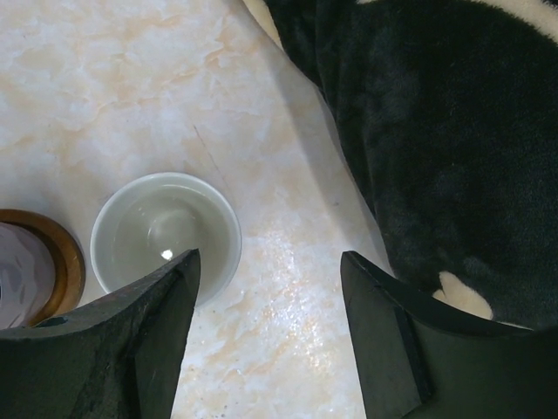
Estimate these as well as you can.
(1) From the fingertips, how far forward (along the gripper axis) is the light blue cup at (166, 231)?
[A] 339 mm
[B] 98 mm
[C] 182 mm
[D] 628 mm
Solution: [B] 98 mm
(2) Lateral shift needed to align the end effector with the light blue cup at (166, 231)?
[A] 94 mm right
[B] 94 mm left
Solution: [B] 94 mm left
